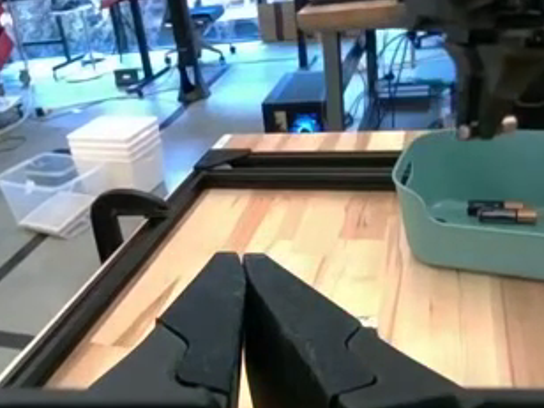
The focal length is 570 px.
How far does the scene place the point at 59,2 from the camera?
4571 mm

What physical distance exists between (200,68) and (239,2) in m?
0.809

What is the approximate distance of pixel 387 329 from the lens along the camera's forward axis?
45.3 centimetres

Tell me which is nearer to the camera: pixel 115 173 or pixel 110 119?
pixel 115 173

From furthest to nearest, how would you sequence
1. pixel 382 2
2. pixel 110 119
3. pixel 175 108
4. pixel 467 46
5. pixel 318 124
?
pixel 175 108, pixel 110 119, pixel 318 124, pixel 382 2, pixel 467 46

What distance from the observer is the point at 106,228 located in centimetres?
63.9

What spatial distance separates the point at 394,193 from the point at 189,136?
278.5 centimetres

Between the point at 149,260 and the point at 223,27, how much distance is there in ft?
14.855

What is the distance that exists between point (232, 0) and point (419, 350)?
4.654 metres

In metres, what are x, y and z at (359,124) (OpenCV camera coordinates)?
(0.404, -0.382, 2.796)

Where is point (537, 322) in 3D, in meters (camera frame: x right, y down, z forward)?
(0.191, 0.086, 0.448)

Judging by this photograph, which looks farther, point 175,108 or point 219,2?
point 219,2

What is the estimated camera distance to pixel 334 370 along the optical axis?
0.214ft

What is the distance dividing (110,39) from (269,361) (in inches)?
203.14

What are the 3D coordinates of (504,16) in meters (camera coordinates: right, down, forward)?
(0.162, -0.133, 0.423)

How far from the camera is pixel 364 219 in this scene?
60.9cm

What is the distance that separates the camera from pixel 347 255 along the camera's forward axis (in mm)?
553

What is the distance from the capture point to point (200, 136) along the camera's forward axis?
332.1 centimetres

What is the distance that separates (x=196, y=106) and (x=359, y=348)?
390.7 cm

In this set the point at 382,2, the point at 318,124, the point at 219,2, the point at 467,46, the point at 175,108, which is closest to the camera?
the point at 467,46

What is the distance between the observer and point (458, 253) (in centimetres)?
49.6

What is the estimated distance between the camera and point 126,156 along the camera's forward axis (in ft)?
8.546

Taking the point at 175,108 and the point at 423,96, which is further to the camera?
the point at 175,108
